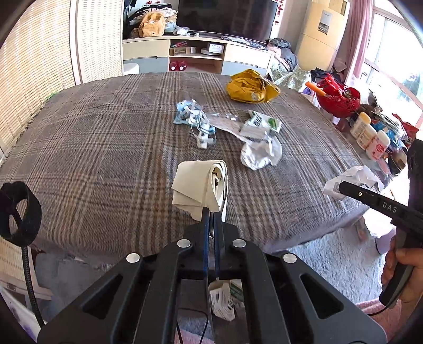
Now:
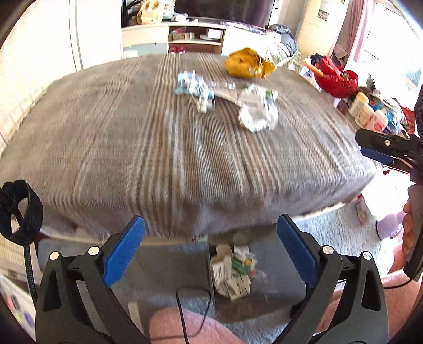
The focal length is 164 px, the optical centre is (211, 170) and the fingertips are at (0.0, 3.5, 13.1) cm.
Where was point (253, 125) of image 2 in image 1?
[255, 164]
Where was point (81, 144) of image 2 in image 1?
[76, 178]
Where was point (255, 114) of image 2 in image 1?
[257, 151]
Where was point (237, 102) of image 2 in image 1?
[239, 137]
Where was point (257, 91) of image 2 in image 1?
[260, 122]
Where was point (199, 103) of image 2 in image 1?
[199, 139]
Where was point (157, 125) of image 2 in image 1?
[154, 163]
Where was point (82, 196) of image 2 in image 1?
[80, 238]
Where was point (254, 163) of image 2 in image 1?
[255, 207]
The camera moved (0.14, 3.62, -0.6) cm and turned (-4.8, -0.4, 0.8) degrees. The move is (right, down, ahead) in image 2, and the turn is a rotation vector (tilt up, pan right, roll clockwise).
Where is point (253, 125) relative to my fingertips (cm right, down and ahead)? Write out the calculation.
In image 1: (255, 164)
Lens distortion: too large to triangulate
Depth by eye ≈ 22.7 cm
Right of the camera ≈ 6.0 cm
Down from the camera ≈ -6.6 cm
From the fingertips = (right, down, depth) − fingertips = (6.0, -6.6, 22.7) − (0.0, 3.5, 13.1) = (6.0, -10.1, 9.6) cm
Would closing now pinch that exact spot? no
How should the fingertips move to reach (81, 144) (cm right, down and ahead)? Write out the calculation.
In image 1: (76, 178)
Lens distortion: too large to triangulate
Depth by eye ≈ 17.5 cm
Right of the camera ≈ -18.6 cm
Down from the camera ≈ -3.7 cm
From the fingertips = (right, down, depth) − fingertips = (-18.6, -3.7, 17.5) − (0.0, 3.5, 13.1) = (-18.6, -7.2, 4.4) cm
Would closing now pinch that exact spot? no
